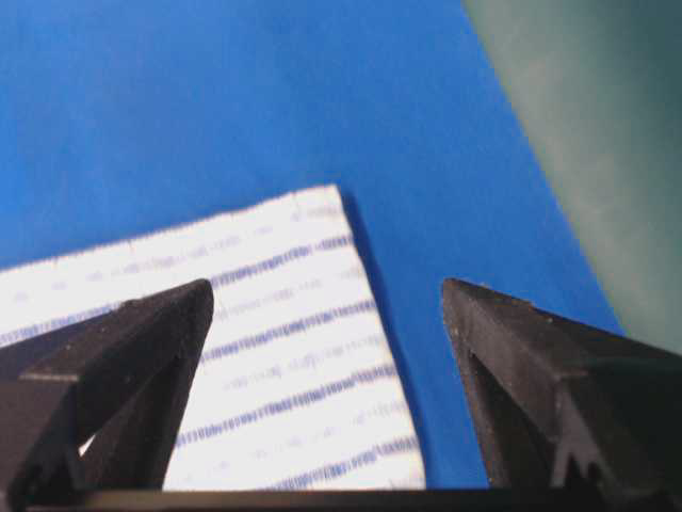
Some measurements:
(1) What's the depth of the spot at pixel 574,355 in this frame?
Options: 41 millimetres | 63 millimetres | 96 millimetres
Solution: 96 millimetres
(2) Find the depth of the spot at pixel 607,88.
Options: 158 millimetres | 312 millimetres
Solution: 312 millimetres
(3) What distance separates the spot at pixel 676,241 from the camera?
Options: 445 millimetres | 283 millimetres | 180 millimetres | 115 millimetres
Solution: 283 millimetres
(4) Need depth of the spot at pixel 167,201 from the camera.
Options: 724 millimetres | 448 millimetres | 277 millimetres | 171 millimetres
Solution: 277 millimetres
(5) Work out how far the spot at pixel 648,300 is from the camera's viewpoint.
Options: 277 millimetres | 153 millimetres
Solution: 277 millimetres
(6) Which one is closer up, the spot at pixel 38,125 or the spot at pixel 188,354?
Options: the spot at pixel 188,354 | the spot at pixel 38,125
Solution: the spot at pixel 188,354
